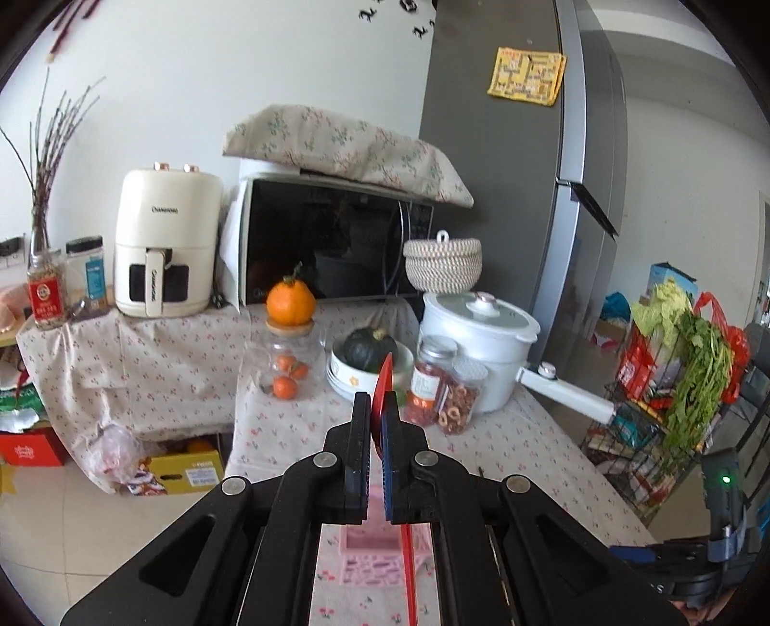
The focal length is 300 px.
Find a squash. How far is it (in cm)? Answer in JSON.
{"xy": [289, 303], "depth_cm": 44.8}
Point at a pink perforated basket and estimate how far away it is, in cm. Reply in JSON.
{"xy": [365, 570], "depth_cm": 19.5}
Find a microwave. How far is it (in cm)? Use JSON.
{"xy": [338, 233], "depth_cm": 59.1}
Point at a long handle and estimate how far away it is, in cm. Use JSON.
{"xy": [156, 257], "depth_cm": 38.7}
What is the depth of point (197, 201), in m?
0.452
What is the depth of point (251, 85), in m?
0.579
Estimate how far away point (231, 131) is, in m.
0.338
